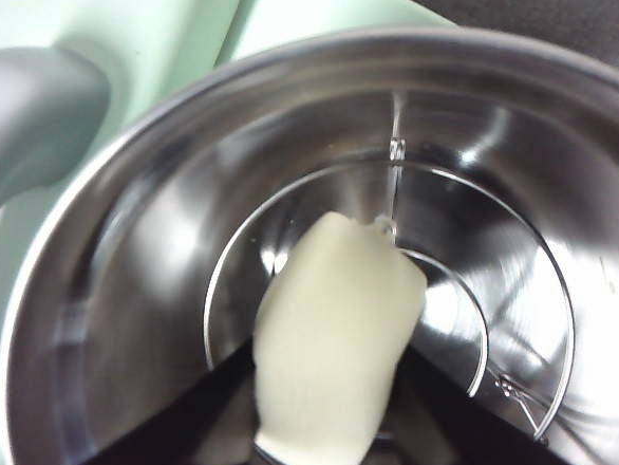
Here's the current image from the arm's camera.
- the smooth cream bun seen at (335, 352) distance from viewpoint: 9.2 cm
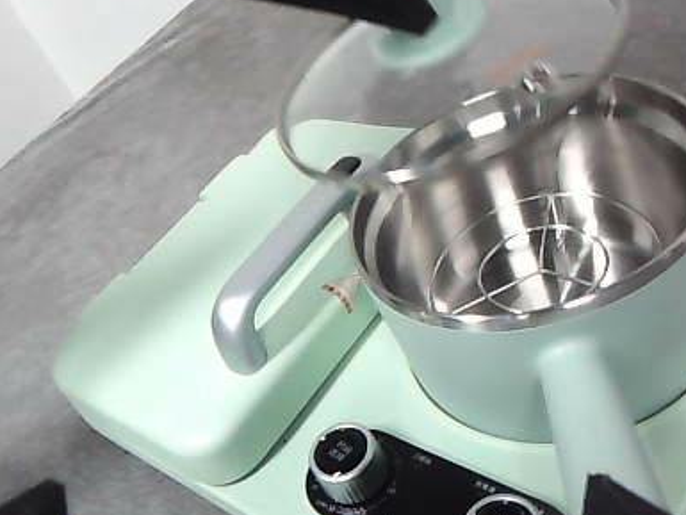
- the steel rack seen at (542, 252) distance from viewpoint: 35.4 cm
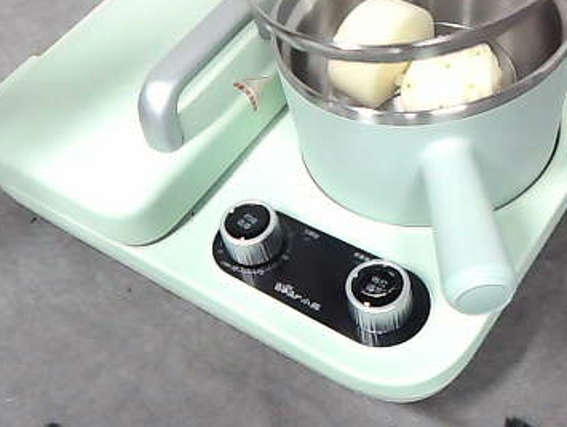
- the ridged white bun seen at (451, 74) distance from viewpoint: 36.3 cm
